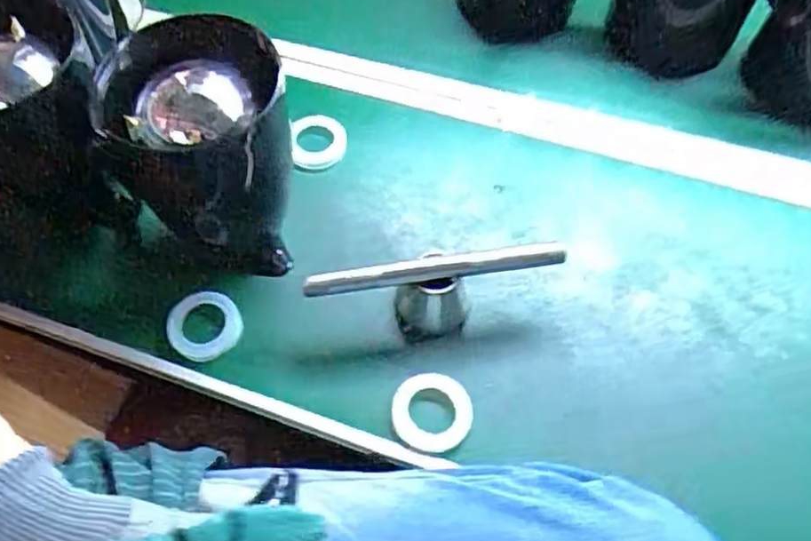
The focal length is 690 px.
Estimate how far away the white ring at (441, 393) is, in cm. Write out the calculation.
Edge pixels: (390, 414), (474, 414)
True size ≈ 6.3 cm
Size in pixels = 474 - 390 = 84 px
Distance from the camera = focal length × true size / size in pixels = 690 × 6.3 / 84 = 51.8 cm
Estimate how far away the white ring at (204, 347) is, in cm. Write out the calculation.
Edge pixels: (165, 327), (244, 327)
True size ≈ 6.4 cm
Size in pixels = 244 - 165 = 79 px
Distance from the camera = focal length × true size / size in pixels = 690 × 6.4 / 79 = 55.9 cm
